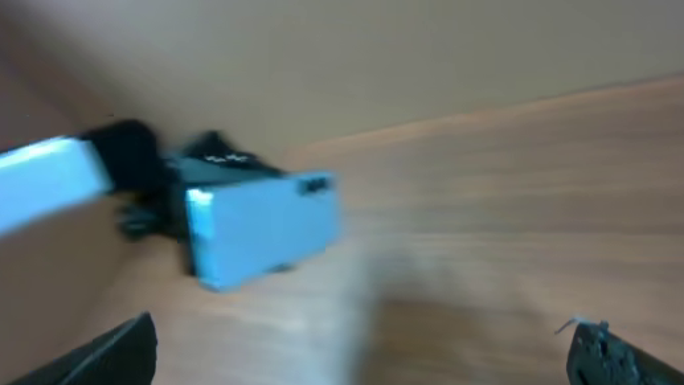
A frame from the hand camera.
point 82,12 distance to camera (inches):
33
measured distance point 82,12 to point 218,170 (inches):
28
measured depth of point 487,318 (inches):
17
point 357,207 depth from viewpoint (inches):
26
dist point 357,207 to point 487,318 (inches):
11
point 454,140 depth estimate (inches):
25
